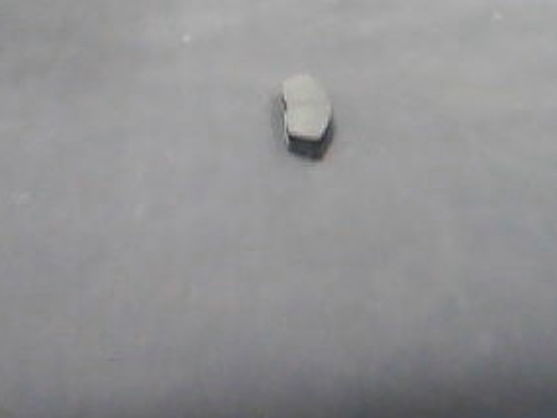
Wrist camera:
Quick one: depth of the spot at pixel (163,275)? about 21.4 inches
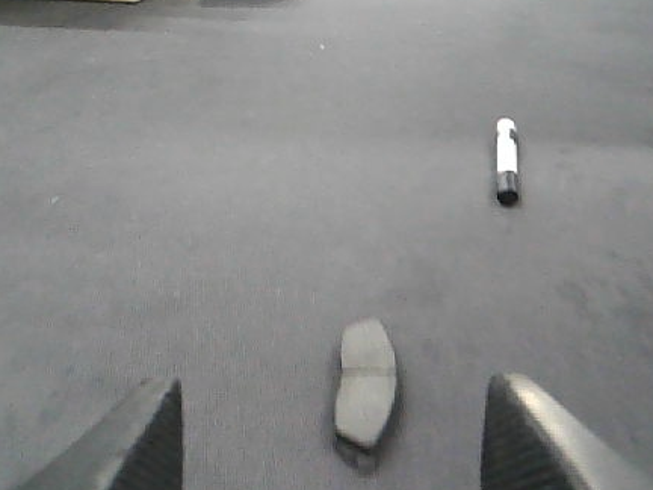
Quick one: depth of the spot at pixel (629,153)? about 27.0 inches
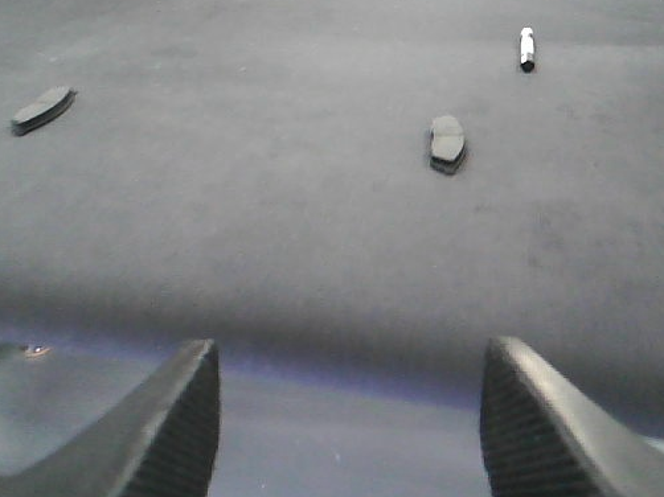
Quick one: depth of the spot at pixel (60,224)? about 24.0 inches
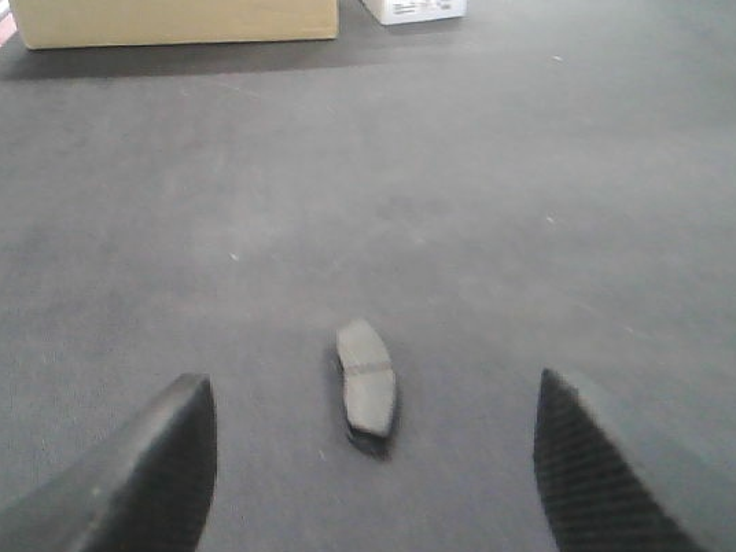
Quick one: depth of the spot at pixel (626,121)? about 30.0 inches
